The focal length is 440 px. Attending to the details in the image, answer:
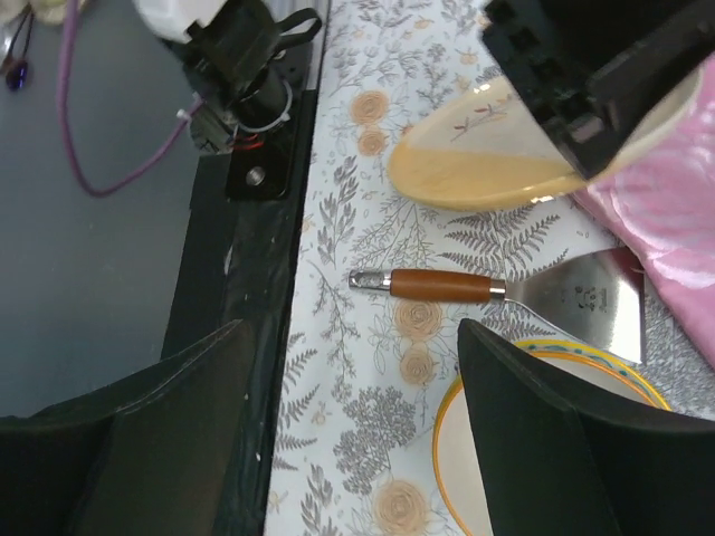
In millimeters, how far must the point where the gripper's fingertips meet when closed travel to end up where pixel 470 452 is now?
128

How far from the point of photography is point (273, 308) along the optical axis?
40.1cm

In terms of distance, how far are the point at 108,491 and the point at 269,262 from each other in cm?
35.7

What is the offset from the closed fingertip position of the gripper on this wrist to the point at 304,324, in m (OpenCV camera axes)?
(-0.046, 0.026, 0.239)

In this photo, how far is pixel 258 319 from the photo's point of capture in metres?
0.402

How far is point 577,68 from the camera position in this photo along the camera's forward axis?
5.61 inches

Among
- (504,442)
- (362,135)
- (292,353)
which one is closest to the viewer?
(504,442)

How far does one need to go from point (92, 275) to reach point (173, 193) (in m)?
0.126

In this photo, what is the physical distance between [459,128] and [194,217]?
0.281 meters

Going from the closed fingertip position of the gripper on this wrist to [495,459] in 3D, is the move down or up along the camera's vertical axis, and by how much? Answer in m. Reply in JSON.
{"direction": "down", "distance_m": 0.027}

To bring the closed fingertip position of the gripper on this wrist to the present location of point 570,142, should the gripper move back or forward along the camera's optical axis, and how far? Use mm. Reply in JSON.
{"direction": "forward", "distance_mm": 34}

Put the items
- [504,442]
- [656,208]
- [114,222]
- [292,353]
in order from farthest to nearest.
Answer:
[114,222] > [292,353] > [656,208] > [504,442]

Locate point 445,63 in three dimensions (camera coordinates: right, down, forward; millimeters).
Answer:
(85, -204, 424)

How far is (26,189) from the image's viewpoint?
1.777 feet

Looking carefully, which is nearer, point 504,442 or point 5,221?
point 504,442

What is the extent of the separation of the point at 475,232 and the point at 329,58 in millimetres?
253

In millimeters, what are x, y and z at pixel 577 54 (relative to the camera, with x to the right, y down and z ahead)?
(72, -72, 143)

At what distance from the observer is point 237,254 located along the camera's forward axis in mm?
429

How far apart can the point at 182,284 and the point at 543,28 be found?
1.257 ft

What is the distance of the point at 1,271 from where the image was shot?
0.512 m

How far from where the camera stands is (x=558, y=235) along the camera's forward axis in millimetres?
350

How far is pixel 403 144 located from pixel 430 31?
0.157 m

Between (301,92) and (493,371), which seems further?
(301,92)

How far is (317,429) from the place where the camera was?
0.359 metres

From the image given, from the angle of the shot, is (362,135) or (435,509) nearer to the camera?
(435,509)

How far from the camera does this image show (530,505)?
87 millimetres

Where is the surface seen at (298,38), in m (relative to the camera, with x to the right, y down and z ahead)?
(-0.061, -0.242, 0.451)
